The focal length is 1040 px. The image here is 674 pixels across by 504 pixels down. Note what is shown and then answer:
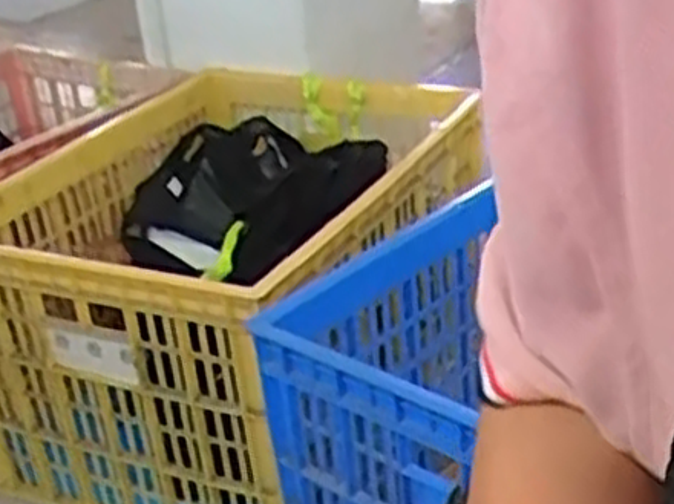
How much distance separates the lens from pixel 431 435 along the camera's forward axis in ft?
3.759

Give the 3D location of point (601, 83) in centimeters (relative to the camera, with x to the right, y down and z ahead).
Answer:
(6.5, -4.1, 25.6)

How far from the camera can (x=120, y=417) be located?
1.598m

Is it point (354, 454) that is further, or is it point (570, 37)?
point (354, 454)

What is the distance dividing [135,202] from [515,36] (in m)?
1.725

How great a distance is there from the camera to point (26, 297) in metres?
1.564

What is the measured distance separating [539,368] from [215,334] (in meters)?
1.071

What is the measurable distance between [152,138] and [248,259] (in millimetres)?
336

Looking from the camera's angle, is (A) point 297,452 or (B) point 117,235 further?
(B) point 117,235

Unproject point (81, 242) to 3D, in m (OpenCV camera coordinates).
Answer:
(-0.446, -0.016, 1.836)

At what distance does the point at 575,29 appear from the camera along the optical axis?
249mm

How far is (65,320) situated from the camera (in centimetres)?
158.5

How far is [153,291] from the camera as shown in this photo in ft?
4.641

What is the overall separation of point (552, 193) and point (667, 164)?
0.037 m

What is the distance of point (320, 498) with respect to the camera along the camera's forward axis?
1371 millimetres

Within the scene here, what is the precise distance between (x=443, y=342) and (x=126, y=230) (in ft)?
1.988

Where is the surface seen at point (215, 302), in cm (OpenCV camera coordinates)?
(-15.8, 6.6, 135.9)

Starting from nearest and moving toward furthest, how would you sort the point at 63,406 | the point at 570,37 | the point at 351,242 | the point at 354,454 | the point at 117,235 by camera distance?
the point at 570,37
the point at 354,454
the point at 351,242
the point at 63,406
the point at 117,235

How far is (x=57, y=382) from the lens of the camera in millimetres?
1673

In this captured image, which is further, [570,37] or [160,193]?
[160,193]

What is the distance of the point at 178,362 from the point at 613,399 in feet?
4.004

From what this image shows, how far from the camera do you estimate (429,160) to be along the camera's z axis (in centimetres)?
183.1

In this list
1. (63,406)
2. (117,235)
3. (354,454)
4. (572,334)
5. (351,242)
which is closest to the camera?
(572,334)
